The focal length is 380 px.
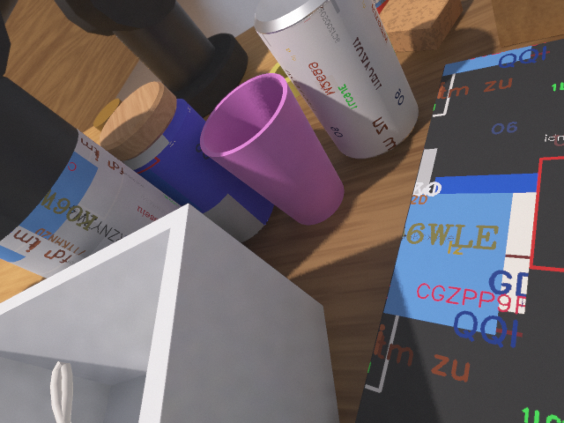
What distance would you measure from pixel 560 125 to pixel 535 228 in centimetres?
6.2

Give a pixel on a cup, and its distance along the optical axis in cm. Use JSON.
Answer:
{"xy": [275, 151], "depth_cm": 21.5}

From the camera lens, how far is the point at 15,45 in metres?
2.44

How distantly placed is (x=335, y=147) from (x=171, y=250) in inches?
7.77

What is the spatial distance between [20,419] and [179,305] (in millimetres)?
199

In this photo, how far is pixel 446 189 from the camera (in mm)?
215

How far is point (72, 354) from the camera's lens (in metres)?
0.25

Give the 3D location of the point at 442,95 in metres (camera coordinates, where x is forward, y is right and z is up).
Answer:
(0.254, 0.108, 0.078)

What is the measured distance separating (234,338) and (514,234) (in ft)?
0.46

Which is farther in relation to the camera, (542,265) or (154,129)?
(154,129)

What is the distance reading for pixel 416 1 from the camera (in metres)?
0.32

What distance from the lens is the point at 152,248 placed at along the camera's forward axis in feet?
0.54

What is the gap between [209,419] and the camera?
0.397 ft

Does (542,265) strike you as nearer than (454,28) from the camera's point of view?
Yes

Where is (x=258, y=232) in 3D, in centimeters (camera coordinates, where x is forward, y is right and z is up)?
(30.6, -1.9, -1.7)

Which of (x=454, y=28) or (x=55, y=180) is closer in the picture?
(x=55, y=180)

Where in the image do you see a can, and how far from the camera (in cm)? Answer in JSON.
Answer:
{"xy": [342, 70], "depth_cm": 22.1}

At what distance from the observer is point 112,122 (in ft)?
0.82

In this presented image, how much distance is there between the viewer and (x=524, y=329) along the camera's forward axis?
15.9 centimetres
